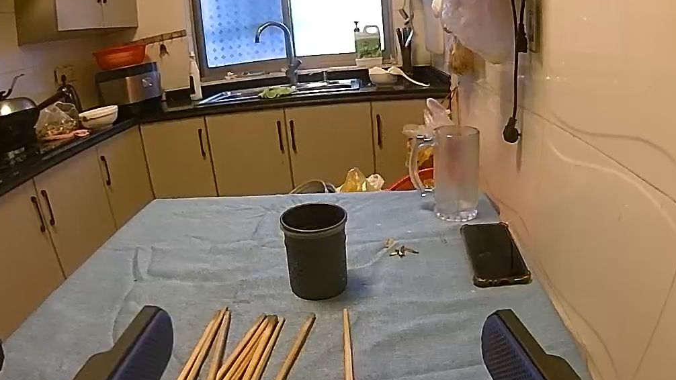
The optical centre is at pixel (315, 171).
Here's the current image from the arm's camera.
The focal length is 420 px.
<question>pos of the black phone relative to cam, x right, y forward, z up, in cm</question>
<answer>(24.3, 54.8, -8.6)</answer>
